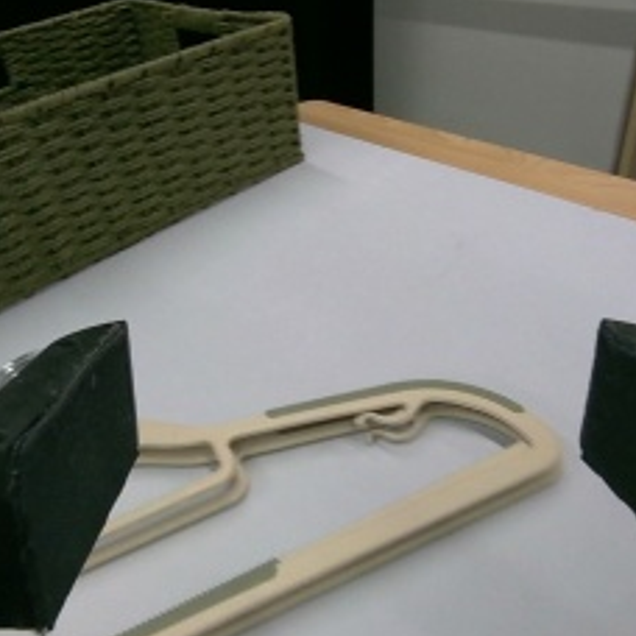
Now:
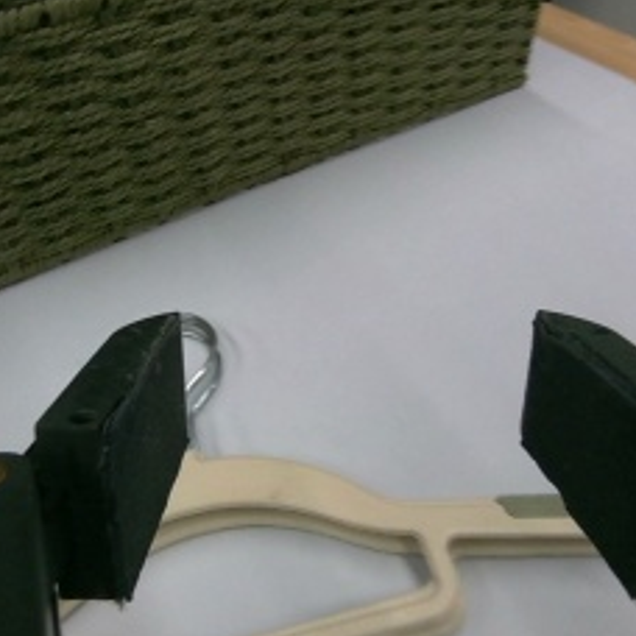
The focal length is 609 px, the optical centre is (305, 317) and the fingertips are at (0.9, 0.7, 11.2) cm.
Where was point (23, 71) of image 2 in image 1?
out of view
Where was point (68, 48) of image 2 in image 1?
out of view
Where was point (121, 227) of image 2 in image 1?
out of view
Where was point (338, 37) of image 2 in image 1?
[141, 143]
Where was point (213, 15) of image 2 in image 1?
[40, 138]
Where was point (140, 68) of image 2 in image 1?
out of view
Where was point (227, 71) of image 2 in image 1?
[59, 175]
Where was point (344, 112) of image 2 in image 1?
[160, 196]
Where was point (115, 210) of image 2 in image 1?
out of view
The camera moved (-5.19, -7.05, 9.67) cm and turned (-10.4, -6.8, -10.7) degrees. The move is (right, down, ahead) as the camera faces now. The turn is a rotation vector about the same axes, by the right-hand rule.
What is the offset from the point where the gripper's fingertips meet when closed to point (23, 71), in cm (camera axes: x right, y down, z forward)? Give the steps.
Same point in image 1: out of view, so can't triangulate
Depth by eye ≈ 24.7 cm
Right of the camera ≈ -11.6 cm
Down from the camera ≈ -10.1 cm
Offset = (right, down, depth) − fingertips = (-11.6, -10.1, 24.7) − (0.9, 0.7, 11.2) = (-12.5, -10.8, 13.5) cm
Is that point where the fingertips would close? no
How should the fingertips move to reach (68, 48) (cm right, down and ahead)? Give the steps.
Same point in image 1: out of view, so can't triangulate
Depth by eye ≈ 25.0 cm
Right of the camera = (x − centre x) × depth / focal length = (68 − 305) × 25.0 / 609 = -9.7 cm
Down from the camera = (y − centre y) × depth / focal length = (48 − 317) × 25.0 / 609 = -11.0 cm
Offset = (right, down, depth) − fingertips = (-9.7, -11.0, 25.0) − (0.9, 0.7, 11.2) = (-10.6, -11.7, 13.8) cm
Is that point where the fingertips would close? no
